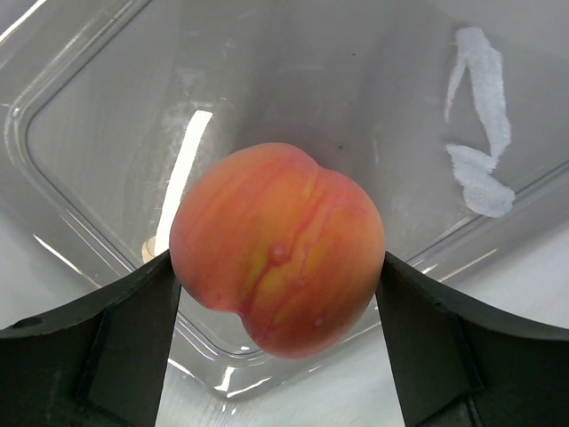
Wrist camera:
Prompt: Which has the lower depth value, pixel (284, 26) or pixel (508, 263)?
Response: pixel (284, 26)

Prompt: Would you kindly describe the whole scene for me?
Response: A rounded, peach-like object in orange and red sits between two dark gripper fingers. Behind it is a see-through tray or container on a pale surface, with an irregular whitish patch towards the upper right.

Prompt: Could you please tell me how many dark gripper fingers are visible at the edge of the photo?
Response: Two gripper fingers.

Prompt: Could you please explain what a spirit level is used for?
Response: A spirit level is used to check whether a surface is perfectly horizontal or vertical.

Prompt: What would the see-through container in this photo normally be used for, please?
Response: Holding or storing things.

